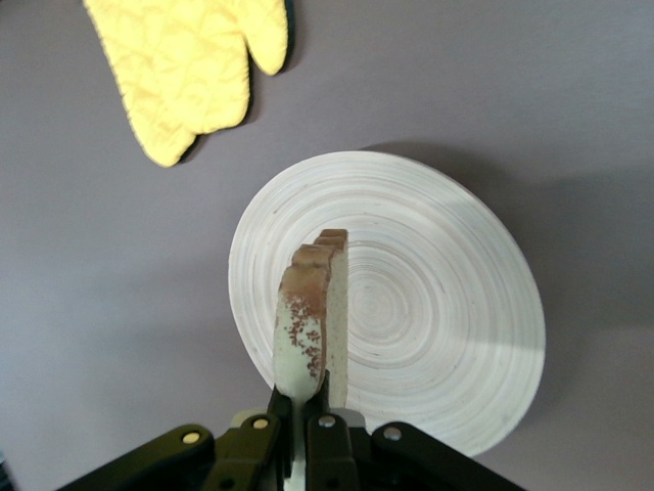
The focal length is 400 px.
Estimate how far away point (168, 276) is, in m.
0.533
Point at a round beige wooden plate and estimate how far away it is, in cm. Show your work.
Location: (448, 326)
Endpoints: (237, 227), (542, 361)
Apparent size = √((542 − 237)² + (361 − 227)²) = 333 px
Actual size ≈ 28.6 cm
Depth = focal length × actual size / apparent size = 400 × 28.6 / 333 = 34.4 cm
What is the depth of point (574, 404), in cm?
33.0
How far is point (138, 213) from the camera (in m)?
0.524
